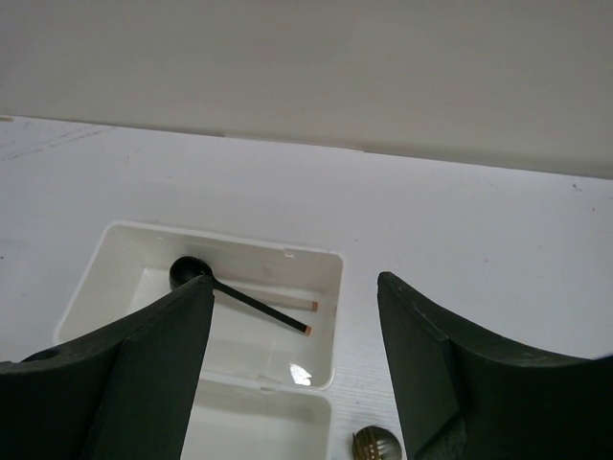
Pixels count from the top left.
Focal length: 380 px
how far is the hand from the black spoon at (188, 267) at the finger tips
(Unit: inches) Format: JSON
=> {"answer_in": 12.5}
